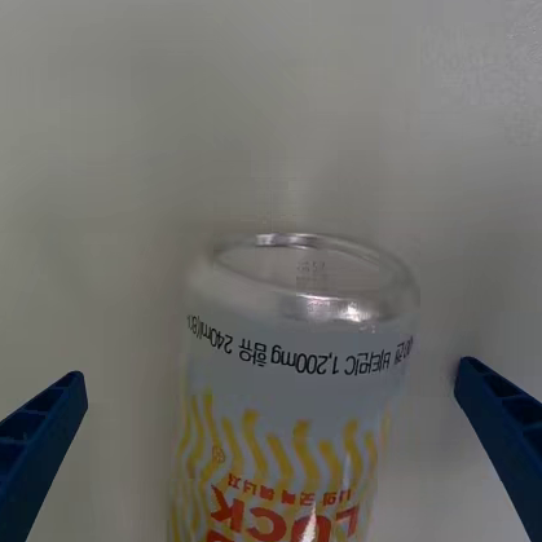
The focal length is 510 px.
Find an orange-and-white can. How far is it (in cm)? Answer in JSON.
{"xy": [296, 441], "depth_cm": 9.6}
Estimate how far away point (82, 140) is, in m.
0.15
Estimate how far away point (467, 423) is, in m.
0.14
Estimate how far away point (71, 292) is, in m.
0.16
